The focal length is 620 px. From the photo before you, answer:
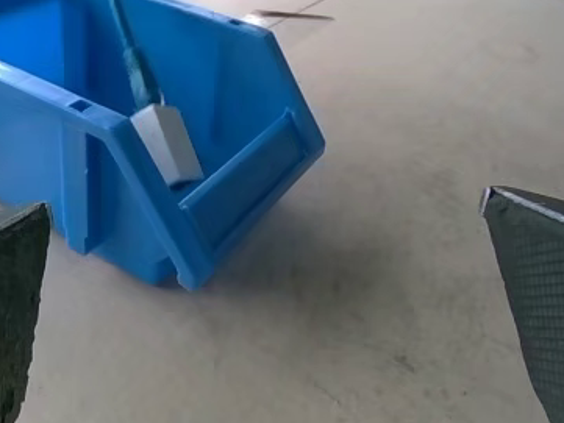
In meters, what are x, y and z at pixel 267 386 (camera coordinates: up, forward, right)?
(-0.063, 0.226, -0.006)

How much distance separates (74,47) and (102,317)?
0.504 ft

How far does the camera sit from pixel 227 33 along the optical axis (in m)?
0.262

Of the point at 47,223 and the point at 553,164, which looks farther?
the point at 553,164

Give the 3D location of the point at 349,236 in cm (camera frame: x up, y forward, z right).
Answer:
(-1.2, 30.0, 3.1)

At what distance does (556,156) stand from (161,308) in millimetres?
261

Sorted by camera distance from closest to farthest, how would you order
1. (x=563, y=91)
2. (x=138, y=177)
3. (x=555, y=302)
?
(x=555, y=302)
(x=138, y=177)
(x=563, y=91)

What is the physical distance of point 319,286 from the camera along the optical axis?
272 millimetres

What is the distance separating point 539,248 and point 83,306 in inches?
7.42

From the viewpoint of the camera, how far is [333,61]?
1.449 feet

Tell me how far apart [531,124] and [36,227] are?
38.1 cm

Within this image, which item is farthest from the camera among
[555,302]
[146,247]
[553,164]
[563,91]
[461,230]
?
[563,91]

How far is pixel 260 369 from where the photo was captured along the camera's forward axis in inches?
9.13

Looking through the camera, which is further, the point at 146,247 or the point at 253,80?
the point at 253,80

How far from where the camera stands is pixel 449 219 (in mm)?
321

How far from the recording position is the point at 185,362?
228 millimetres

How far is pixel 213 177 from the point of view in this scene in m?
0.231

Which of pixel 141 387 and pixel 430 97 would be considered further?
pixel 430 97

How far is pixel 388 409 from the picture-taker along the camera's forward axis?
226mm

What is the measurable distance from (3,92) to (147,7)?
0.089 metres

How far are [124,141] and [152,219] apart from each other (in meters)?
0.028

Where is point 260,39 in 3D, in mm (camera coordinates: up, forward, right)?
(72, 257, -9)

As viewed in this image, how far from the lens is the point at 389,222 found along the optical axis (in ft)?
1.024
